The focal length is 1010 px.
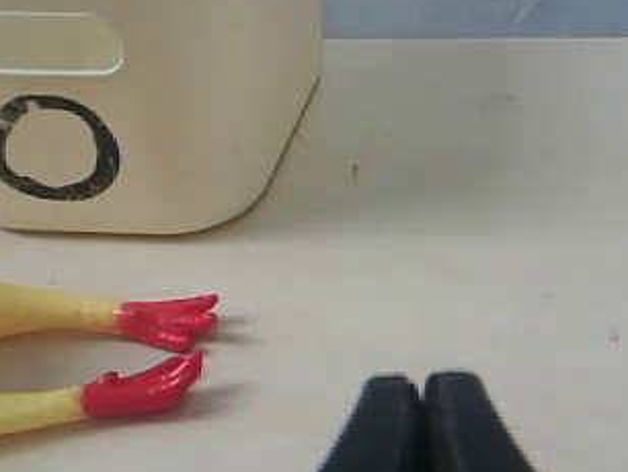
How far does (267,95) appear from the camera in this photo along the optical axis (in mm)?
514

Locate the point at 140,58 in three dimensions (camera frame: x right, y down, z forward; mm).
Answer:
(-73, -76, 438)

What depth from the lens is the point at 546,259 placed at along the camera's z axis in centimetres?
46.2

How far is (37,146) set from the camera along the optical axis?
1.573 ft

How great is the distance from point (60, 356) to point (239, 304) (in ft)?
0.25

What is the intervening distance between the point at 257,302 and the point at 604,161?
0.21 meters

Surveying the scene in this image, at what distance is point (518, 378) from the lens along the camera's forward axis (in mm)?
398

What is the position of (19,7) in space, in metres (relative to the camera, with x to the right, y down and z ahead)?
(-0.120, -0.095, 0.429)

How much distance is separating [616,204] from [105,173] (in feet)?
0.81

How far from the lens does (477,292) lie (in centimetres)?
44.7

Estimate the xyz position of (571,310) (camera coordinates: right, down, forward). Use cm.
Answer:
(11.1, 3.3, 42.9)

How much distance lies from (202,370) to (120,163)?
11.3 cm

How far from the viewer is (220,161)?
1.591 feet

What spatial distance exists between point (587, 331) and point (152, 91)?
0.702 ft

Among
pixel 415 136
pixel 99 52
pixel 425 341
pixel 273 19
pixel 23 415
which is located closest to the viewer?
pixel 23 415

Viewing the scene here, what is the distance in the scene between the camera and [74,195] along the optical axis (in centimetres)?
49.4

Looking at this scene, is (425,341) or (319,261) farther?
(319,261)

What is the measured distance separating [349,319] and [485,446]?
13.49 inches

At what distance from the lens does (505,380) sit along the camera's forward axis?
0.40m

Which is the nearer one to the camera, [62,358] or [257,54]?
[62,358]

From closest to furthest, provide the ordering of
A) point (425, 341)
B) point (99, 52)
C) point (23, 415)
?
point (23, 415), point (425, 341), point (99, 52)

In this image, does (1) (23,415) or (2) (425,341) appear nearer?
(1) (23,415)

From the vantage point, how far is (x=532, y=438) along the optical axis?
0.37 m
